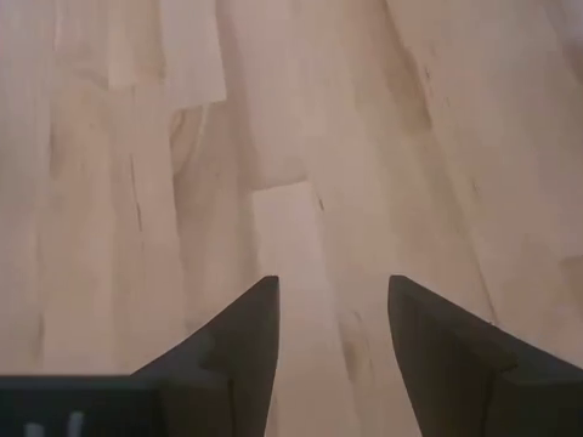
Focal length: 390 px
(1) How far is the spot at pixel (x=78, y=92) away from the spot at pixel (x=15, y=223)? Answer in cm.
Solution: 11.2 centimetres
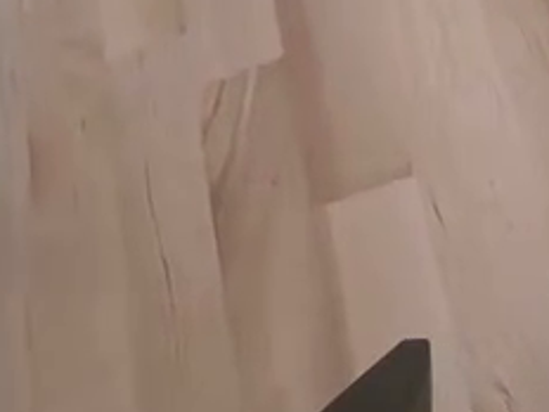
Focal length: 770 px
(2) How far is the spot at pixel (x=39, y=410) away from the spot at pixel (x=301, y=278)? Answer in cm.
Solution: 13.1 centimetres
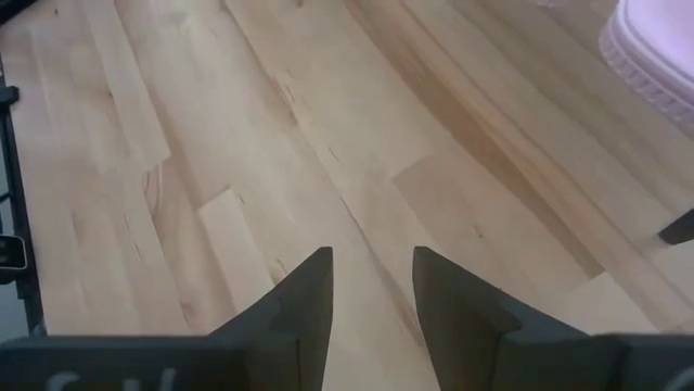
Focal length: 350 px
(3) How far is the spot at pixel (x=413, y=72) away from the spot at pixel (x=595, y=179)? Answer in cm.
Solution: 18.6 centimetres
